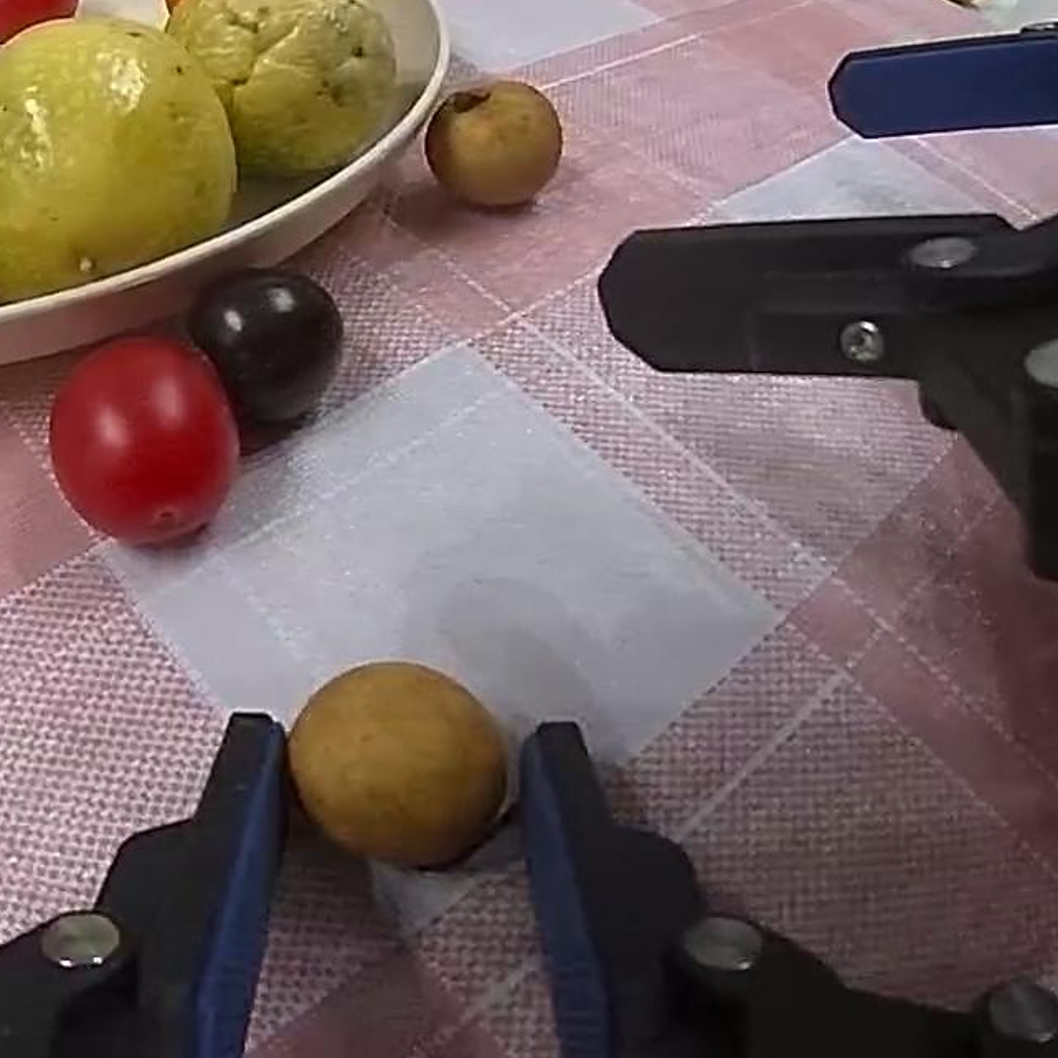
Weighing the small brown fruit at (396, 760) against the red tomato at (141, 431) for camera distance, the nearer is the small brown fruit.
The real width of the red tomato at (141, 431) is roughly 27mm.
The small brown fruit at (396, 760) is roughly 24mm across.
